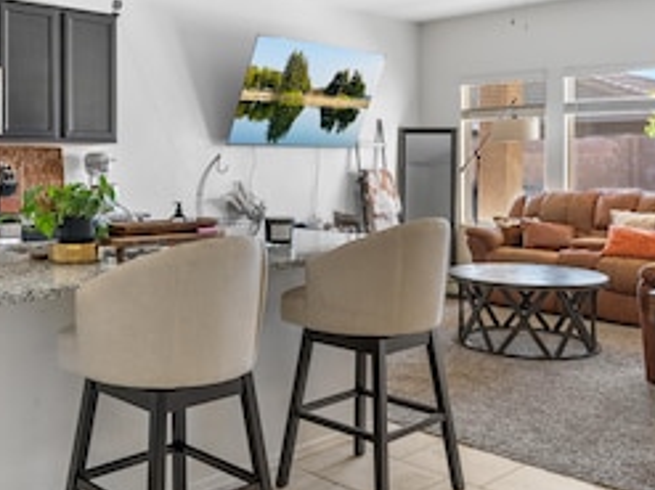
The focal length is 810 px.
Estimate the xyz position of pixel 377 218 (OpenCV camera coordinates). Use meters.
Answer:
(0.46, -0.28, 8.10)

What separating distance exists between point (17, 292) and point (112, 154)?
403cm

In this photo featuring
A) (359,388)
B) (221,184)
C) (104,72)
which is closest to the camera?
(359,388)

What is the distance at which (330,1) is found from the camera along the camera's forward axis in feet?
25.0

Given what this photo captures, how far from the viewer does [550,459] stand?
12.0 feet

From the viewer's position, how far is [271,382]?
3.28 metres

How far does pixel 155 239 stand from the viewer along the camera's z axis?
2.82 meters

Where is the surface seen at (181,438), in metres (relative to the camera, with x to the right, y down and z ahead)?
(-0.47, 0.61, 2.58)

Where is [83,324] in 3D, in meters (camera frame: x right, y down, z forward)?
(-0.67, 0.22, 2.17)

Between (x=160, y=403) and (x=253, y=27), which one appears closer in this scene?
(x=160, y=403)

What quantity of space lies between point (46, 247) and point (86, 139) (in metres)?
2.84

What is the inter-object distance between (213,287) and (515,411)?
2.50 m

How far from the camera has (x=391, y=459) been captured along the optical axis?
11.6 feet

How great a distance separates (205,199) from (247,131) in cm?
69

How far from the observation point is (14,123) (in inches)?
198

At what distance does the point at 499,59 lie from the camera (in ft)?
27.2

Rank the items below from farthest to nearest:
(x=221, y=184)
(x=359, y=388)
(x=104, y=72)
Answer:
1. (x=221, y=184)
2. (x=104, y=72)
3. (x=359, y=388)

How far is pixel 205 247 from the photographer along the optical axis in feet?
7.10

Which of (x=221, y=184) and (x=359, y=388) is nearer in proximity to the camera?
(x=359, y=388)

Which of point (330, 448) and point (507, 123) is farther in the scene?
point (507, 123)

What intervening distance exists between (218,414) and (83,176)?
3.20 metres

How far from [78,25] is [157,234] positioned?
310 centimetres

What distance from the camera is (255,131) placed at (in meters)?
6.88
